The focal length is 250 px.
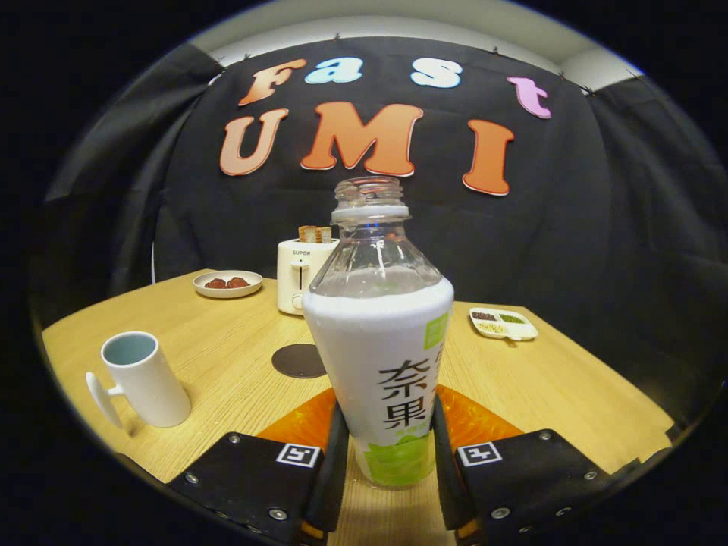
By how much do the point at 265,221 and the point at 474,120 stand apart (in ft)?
2.344

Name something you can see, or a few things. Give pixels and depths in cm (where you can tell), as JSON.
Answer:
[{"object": "clear bottle", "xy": [384, 341]}, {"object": "white mug", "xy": [143, 379]}, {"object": "divided dish", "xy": [503, 324], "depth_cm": 45.0}, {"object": "white toaster", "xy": [301, 273], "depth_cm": 44.2}, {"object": "wooden table", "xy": [551, 379], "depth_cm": 25.9}, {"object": "small plate", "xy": [227, 283]}]

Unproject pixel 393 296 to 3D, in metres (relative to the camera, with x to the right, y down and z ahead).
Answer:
(0.009, 0.008, 0.076)

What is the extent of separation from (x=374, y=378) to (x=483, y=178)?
686 mm

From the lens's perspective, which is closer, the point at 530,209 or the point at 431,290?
the point at 431,290

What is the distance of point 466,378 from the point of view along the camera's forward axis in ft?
0.913

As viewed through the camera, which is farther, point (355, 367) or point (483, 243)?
point (483, 243)

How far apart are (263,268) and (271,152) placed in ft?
1.373

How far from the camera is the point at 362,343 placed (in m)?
0.076

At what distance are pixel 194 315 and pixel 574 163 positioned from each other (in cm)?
113.0

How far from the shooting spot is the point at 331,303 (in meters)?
0.079

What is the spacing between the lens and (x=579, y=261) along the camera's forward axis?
0.573m

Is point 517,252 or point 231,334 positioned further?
point 517,252

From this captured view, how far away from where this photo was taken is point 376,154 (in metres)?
0.605

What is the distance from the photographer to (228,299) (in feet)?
1.613

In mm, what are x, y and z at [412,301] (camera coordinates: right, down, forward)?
(15, 10, 75)

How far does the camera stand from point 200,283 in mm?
522

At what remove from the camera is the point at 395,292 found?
7.7 cm
